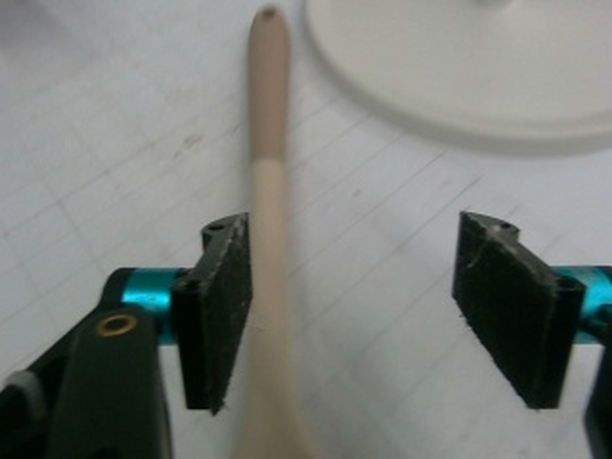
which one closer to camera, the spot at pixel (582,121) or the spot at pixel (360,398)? spot at pixel (360,398)
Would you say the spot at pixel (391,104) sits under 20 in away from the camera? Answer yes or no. yes
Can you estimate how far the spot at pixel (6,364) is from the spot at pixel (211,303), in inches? 5.0
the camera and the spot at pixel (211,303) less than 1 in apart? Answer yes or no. no
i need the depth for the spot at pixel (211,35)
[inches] 9.5
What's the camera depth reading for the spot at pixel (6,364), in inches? 5.9
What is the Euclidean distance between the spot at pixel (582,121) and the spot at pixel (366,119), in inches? 3.6
